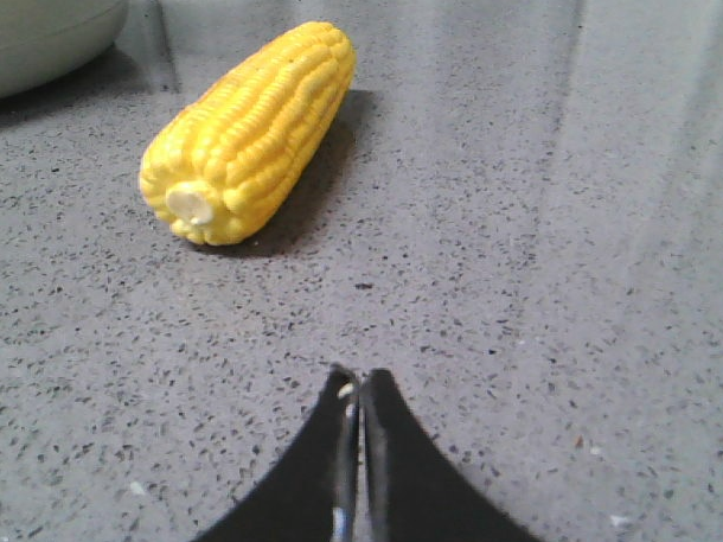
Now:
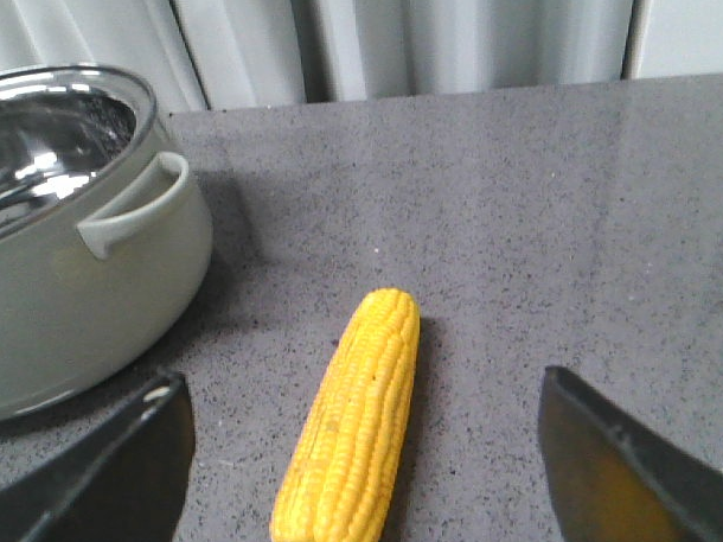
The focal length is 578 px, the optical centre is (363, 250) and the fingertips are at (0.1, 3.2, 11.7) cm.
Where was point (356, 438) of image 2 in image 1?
[262, 92]
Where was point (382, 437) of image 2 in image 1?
[293, 105]
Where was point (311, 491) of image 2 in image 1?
[195, 118]
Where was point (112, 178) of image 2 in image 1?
out of view
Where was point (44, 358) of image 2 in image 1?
out of view
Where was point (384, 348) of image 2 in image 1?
[308, 47]
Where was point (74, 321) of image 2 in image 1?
out of view
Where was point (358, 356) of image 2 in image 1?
[276, 47]
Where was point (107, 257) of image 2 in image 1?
out of view
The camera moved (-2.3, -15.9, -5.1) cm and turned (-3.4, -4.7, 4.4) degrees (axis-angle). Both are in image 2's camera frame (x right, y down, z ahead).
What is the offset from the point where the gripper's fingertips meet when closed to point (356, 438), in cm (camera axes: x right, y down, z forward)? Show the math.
Match in image 1: (262, 92)
Lens distortion: small
With the camera's turn undone = (262, 92) rotated by (3.4, 4.7, -4.4) degrees = (296, 63)
Parallax in y = 63 - 438 = -375 px
Pixels from centre = 63 - 250 = -187 px
Depth = (focal length × move down - pixels from centre × move ahead) / parallax = (578 × (-15.9) - (-187) × (-5.1)) / (-375) = (-9190.2 - 953.7) / (-375) = -10143.9 / (-375) = 27.1 cm
Right of the camera = (x - centre x) × depth / focal length = (356 - 363) × 27.1 / 578 = -0.3 cm
Down from the camera = (y - centre y) × depth / focal length = (438 - 250) × 27.1 / 578 = 8.8 cm
From the fingertips = (right, down, depth) - fingertips = (-0.3, 8.8, 27.1) - (0.1, 3.2, 11.7) = (-0.4, 5.6, 15.4) cm
Between the fingers? no
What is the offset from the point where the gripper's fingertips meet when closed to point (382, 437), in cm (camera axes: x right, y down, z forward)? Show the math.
Match in image 1: (293, 105)
Lens distortion: small
With the camera's turn undone = (293, 105) rotated by (3.4, 4.7, -4.4) degrees = (328, 73)
Parallax in y = 73 - 437 = -364 px
Pixels from centre = 73 - 250 = -177 px
Depth = (focal length × move down - pixels from centre × move ahead) / parallax = (578 × (-15.9) - (-177) × (-5.1)) / (-364) = (-9190.2 - 902.7) / (-364) = -10092.9 / (-364) = 27.7 cm
Right of the camera = (x - centre x) × depth / focal length = (382 - 363) × 27.7 / 578 = 0.9 cm
Down from the camera = (y - centre y) × depth / focal length = (437 - 250) × 27.7 / 578 = 9.0 cm
From the fingertips = (right, down, depth) - fingertips = (0.9, 9.0, 27.7) - (0.1, 3.2, 11.7) = (0.8, 5.8, 16.0) cm
Between the fingers? no
